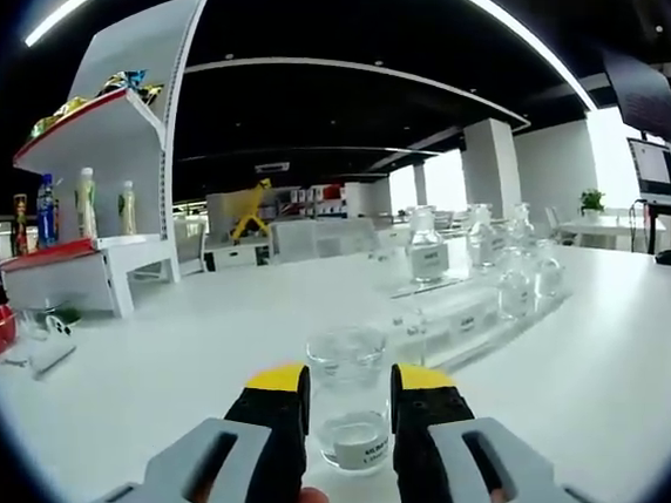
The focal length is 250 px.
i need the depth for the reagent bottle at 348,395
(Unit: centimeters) 10.3cm
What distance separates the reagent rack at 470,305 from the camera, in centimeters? 22.7cm
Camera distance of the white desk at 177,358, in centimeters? 25.1cm
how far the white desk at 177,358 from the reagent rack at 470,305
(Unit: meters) 0.355m
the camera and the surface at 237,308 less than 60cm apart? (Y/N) Y
